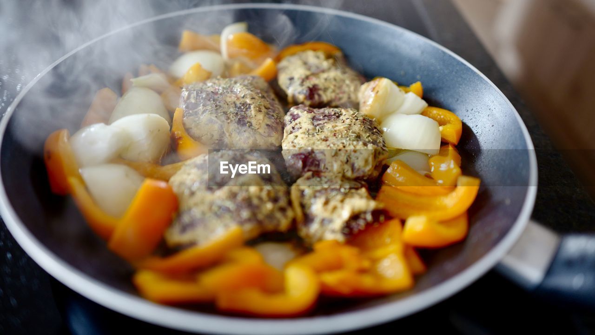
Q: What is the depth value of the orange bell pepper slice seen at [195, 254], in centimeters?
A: Roughly 21.9 centimeters.
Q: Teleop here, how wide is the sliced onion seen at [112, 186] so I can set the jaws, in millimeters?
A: Probably around 31 millimeters.
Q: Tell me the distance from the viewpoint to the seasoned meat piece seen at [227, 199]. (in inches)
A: Around 9.4 inches.
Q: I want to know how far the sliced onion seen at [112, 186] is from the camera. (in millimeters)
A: Maybe 248 millimeters.
